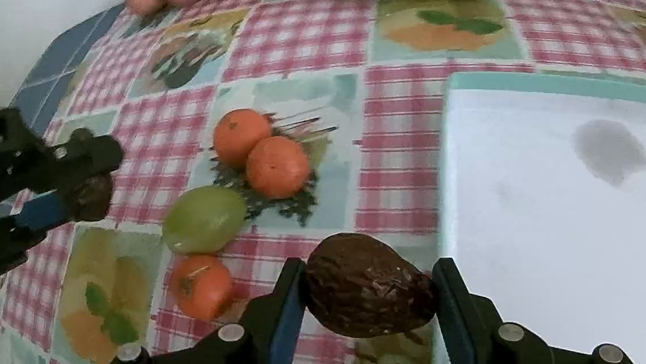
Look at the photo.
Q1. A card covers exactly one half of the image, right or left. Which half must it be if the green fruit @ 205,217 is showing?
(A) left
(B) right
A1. (B)

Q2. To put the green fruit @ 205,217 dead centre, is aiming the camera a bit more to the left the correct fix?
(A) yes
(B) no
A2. (A)

